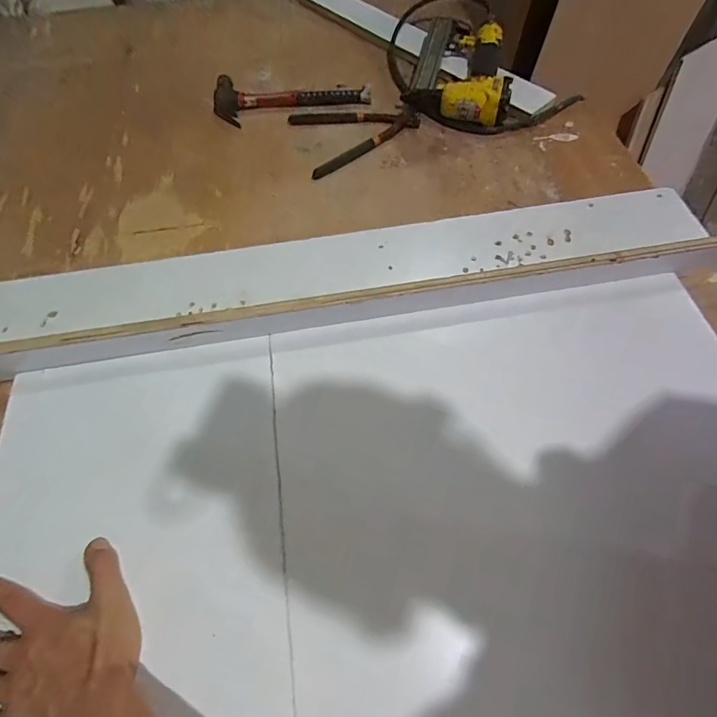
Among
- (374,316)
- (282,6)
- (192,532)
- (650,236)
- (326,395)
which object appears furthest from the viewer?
(282,6)

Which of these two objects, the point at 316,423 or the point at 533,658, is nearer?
the point at 533,658

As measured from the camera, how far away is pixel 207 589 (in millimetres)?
352

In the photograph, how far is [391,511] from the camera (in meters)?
0.394

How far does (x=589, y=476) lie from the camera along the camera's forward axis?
15.29 inches

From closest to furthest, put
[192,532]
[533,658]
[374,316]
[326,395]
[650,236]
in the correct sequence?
[533,658]
[192,532]
[326,395]
[374,316]
[650,236]

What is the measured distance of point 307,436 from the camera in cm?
42.0

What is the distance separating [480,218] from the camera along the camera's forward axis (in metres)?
0.546

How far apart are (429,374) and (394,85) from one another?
2.062ft

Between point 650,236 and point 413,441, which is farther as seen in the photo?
point 650,236

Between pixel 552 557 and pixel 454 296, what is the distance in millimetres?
290

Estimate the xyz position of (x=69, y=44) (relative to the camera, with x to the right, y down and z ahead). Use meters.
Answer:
(-0.552, -0.601, 0.764)

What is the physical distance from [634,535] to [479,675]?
0.179 metres

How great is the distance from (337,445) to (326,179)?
0.418 m

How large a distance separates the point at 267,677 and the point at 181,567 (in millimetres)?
117

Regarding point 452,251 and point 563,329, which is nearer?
point 563,329

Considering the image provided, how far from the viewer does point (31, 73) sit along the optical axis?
75.9 cm

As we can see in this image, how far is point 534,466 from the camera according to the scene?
0.401 metres

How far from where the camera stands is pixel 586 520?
0.365m

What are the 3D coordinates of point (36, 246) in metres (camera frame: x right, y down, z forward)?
(-0.466, -0.162, 0.576)

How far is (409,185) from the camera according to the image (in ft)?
2.030

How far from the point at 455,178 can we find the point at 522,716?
2.101ft

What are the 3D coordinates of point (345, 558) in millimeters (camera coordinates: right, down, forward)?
(-12, 184, 367)
